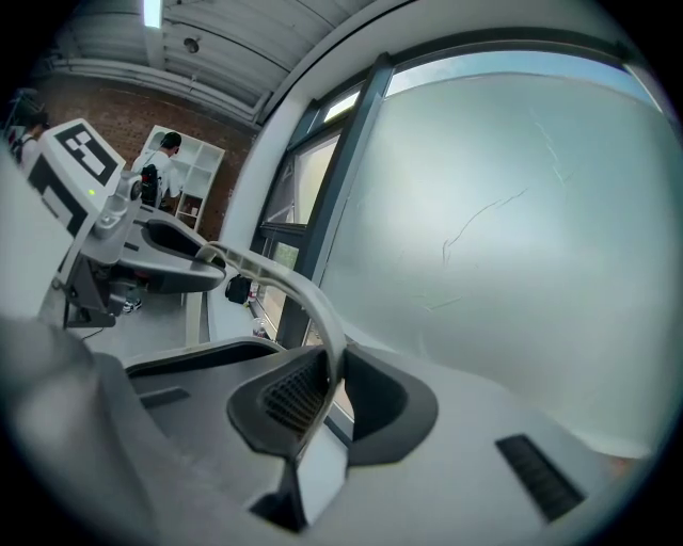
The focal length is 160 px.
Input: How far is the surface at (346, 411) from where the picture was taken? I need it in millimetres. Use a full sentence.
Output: The camera sees the surface at (346, 411) at a depth of 526 mm.
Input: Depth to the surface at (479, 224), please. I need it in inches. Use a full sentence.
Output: The surface at (479, 224) has a depth from the camera of 13.4 in.
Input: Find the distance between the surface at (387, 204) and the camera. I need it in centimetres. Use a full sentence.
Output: The camera is separated from the surface at (387, 204) by 56.0 cm.
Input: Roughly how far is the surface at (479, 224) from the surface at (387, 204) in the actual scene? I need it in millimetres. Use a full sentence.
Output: The surface at (479, 224) and the surface at (387, 204) sit about 317 mm from each other.
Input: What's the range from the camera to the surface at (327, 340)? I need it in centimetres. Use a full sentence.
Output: The surface at (327, 340) has a depth from the camera of 9.5 cm.
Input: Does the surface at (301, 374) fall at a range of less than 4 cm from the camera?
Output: no
